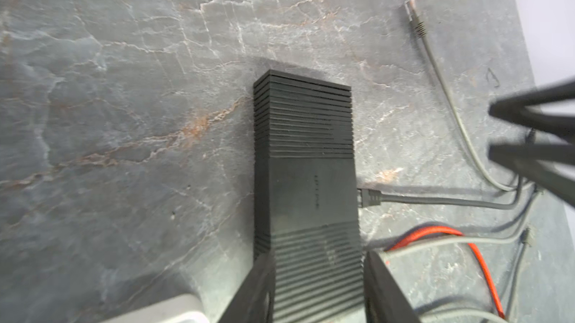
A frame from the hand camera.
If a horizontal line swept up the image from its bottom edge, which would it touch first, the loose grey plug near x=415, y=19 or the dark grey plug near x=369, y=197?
The dark grey plug
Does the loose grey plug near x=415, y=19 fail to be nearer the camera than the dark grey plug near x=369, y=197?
Yes
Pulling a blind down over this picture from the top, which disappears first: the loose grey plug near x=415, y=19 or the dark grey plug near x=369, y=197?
The loose grey plug
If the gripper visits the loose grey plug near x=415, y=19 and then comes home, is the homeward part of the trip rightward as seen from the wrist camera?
No
